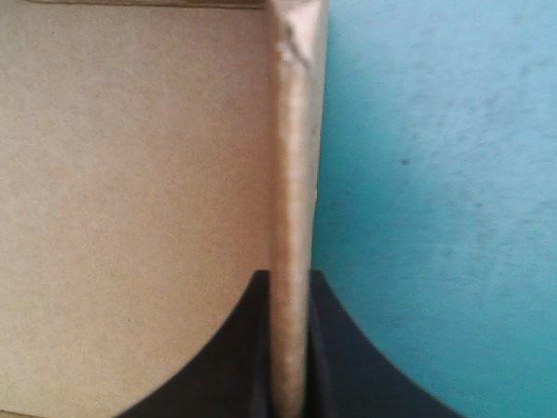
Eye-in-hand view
Prompt: What depth does the camera see the surface at (204, 394) at in m? Answer in JSON.
Response: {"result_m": 0.069}

Prompt: From the camera's point of view, is the surface at (492, 315) more than 0.34 m away? Answer in JSON.
Response: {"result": false}

Prompt: Report the depth value at the surface at (505, 264). I need it in m. Answer in JSON.
Response: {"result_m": 0.173}

Prompt: What is the depth value of the surface at (441, 18) in m? Answer in JSON.
Response: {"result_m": 0.153}

